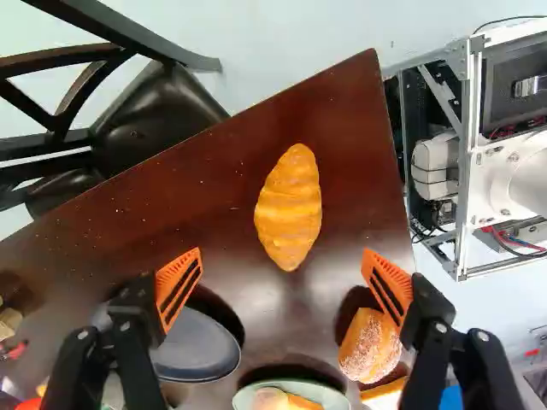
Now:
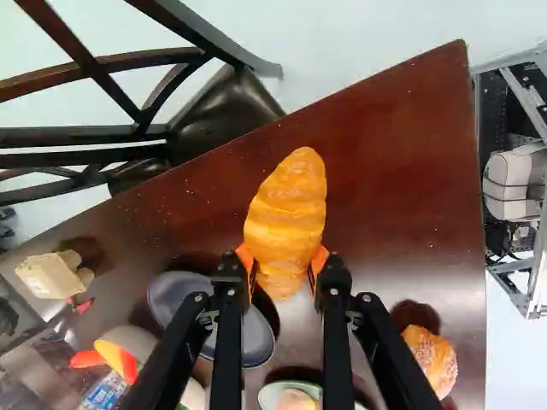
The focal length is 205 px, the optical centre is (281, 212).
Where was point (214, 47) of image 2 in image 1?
[134, 43]
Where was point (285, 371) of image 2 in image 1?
[255, 373]
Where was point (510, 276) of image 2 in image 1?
[440, 246]
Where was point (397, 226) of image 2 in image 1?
[338, 223]
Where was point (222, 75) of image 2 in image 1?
[151, 72]
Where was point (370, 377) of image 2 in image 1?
[334, 360]
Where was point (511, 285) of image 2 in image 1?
[442, 254]
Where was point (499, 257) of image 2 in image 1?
[430, 231]
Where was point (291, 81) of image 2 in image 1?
[232, 77]
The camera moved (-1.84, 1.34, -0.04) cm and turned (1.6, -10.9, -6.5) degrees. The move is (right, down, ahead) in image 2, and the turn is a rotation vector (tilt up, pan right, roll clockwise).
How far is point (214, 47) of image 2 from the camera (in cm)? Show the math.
Match in image 1: (134, 43)
Lens distortion: small
Without the rotation = (134, 43) rotated by (-1.6, 10.9, 6.5) degrees = (205, 56)
Parallax in x = 205 − 214 = -9 px, too small to triangulate
Estimated depth ≈ 38.6 cm
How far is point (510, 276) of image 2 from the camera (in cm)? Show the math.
Match in image 1: (440, 246)
Lens distortion: too large to triangulate
Estimated depth ≈ 50.1 cm
